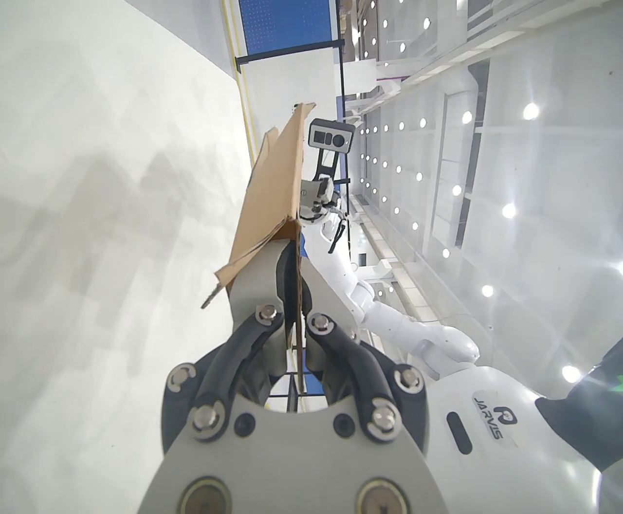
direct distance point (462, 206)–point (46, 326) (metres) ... 5.46
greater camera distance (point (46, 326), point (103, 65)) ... point (103, 65)
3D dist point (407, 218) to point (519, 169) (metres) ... 3.03
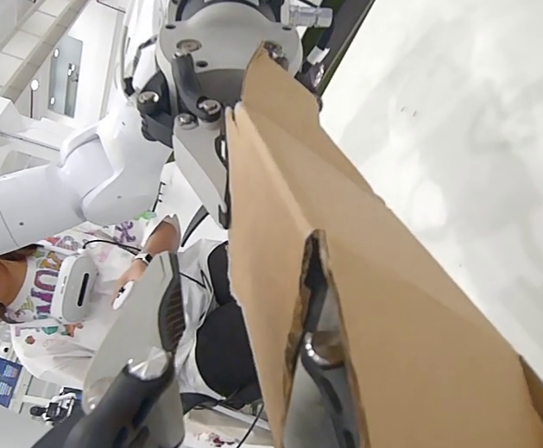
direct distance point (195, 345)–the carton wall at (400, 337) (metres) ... 0.87
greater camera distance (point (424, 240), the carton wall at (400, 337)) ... point (424, 240)
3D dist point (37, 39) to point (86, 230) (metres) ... 5.69
